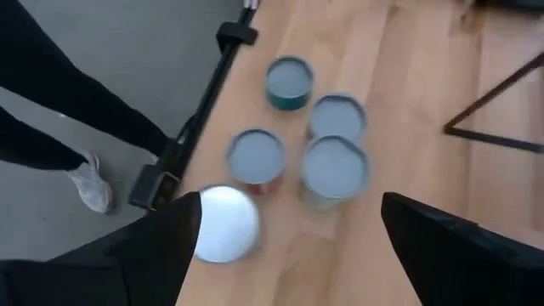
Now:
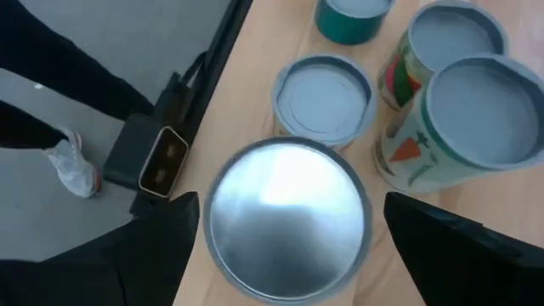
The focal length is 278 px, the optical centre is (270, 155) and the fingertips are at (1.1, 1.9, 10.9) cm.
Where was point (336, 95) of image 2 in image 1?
[264, 153]
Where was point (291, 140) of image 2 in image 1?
[225, 186]
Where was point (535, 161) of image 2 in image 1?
[359, 192]
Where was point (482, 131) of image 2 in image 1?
[334, 177]
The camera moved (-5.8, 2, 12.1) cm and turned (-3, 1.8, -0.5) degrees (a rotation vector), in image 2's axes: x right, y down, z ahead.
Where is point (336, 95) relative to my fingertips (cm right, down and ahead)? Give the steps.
Match in image 1: (264, 153)
Lens distortion: small
With the camera's turn undone = (264, 153) rotated by (3, -1.8, 0.5) degrees = (255, 138)
Disparity in x = 255 − 336 = -81 px
Pixels from centre = 255 − 270 = -15 px
Depth = (focal length × move right − pixels from centre × move ahead) ÷ disparity = (278 × (-5.8) − (-15) × 12.1) ÷ (-81) = (-1612.4 − (-181.5)) ÷ (-81) = -1430.9 ÷ (-81) = 17.7 cm
Right of the camera = (x − centre x) × depth ÷ focal length = (336 − 270) × 17.7 ÷ 278 = 4.2 cm
Down from the camera = (y − centre y) × depth ÷ focal length = (95 − 155) × 17.7 ÷ 278 = -3.8 cm
From the fingertips = (right, down, depth) − fingertips = (4.2, -3.8, 17.7) − (1.1, 1.9, 10.9) = (3.1, -5.7, 6.8) cm
Between the fingers? no
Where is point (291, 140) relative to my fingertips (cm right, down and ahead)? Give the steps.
Match in image 1: (225, 186)
Lens distortion: small
With the camera's turn undone = (225, 186) rotated by (3, -1.8, 0.5) degrees = (216, 171)
Disparity in x = 216 − 291 = -75 px
Pixels from centre = 216 − 270 = -54 px
Depth = (focal length × move right − pixels from centre × move ahead) ÷ disparity = (278 × (-5.8) − (-54) × 12.1) ÷ (-75) = (-1612.4 − (-653.4)) ÷ (-75) = -959 ÷ (-75) = 12.8 cm
Right of the camera = (x − centre x) × depth ÷ focal length = (291 − 270) × 12.8 ÷ 278 = 1.0 cm
Down from the camera = (y − centre y) × depth ÷ focal length = (140 − 155) × 12.8 ÷ 278 = -0.7 cm
From the fingertips = (right, down, depth) − fingertips = (1.0, -0.7, 12.8) − (1.1, 1.9, 10.9) = (-0.1, -2.6, 1.9) cm
Between the fingers? no
